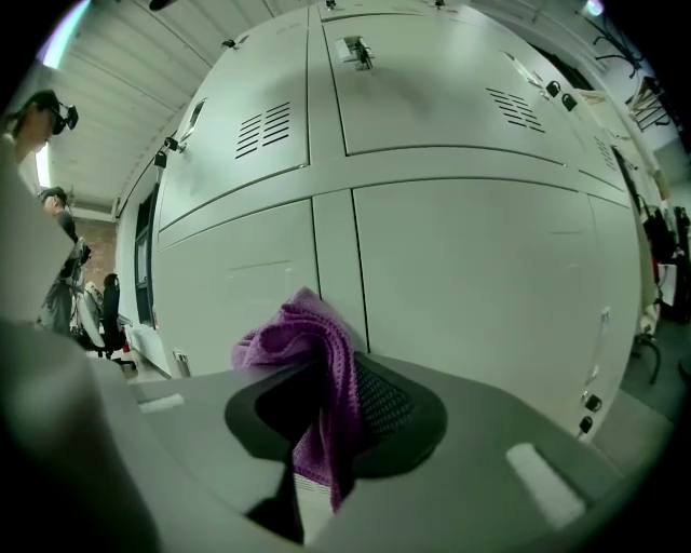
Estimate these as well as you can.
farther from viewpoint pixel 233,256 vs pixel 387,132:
pixel 233,256
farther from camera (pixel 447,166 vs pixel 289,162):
pixel 289,162
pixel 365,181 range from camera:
108 mm
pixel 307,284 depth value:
116 mm
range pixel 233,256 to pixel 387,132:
167 mm
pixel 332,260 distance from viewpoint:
112 mm
